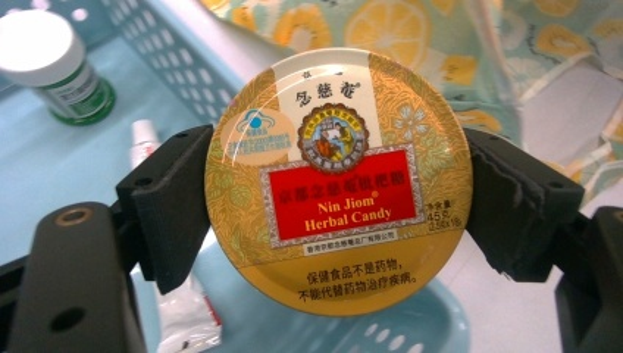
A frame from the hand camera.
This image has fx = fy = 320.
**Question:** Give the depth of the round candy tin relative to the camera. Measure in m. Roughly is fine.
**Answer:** about 0.08 m

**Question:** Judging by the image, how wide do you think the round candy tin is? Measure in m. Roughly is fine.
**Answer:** about 0.06 m

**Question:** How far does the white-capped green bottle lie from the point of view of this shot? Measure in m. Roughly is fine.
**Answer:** about 0.16 m

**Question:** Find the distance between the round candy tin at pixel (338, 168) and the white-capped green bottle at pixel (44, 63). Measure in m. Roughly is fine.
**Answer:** about 0.17 m

